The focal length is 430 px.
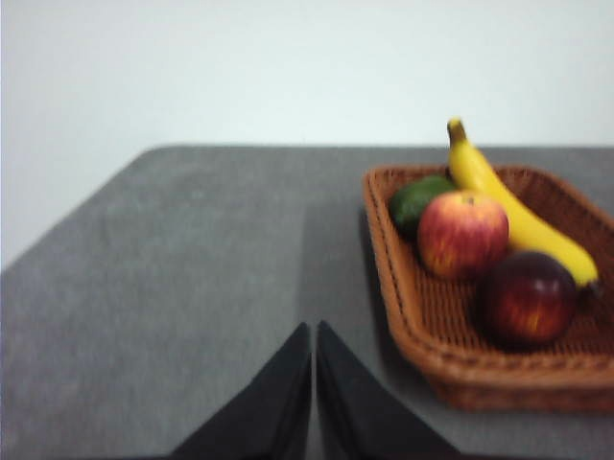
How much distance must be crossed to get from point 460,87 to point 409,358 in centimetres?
58.7

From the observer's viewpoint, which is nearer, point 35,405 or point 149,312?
point 35,405

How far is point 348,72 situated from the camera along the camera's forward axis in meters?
0.686

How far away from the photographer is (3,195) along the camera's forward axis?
30.93 inches

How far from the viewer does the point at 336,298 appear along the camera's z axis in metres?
0.362

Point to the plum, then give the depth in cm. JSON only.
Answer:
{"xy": [529, 298], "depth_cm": 26.5}

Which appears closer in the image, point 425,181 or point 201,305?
point 201,305

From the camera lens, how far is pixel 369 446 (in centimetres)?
6.8

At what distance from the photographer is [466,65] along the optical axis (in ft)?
2.232

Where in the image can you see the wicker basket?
[415, 316]

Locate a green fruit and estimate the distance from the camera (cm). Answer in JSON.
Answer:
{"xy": [419, 199], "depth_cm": 40.0}

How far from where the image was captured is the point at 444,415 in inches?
10.24

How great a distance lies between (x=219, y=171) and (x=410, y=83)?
331mm

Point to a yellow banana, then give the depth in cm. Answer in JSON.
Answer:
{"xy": [512, 216], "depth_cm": 38.0}

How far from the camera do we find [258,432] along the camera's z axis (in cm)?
7.3

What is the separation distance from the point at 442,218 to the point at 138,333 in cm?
24.6

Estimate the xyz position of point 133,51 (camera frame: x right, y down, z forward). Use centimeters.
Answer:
(-27.6, -27.5, 67.0)

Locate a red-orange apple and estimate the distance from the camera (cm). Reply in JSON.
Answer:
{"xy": [462, 234], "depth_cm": 33.1}

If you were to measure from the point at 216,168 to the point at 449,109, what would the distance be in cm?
38.7

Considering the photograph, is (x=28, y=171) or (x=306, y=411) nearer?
(x=306, y=411)

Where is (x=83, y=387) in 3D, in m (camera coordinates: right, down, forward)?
(-0.146, 0.100, 0.278)

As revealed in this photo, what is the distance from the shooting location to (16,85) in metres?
0.693
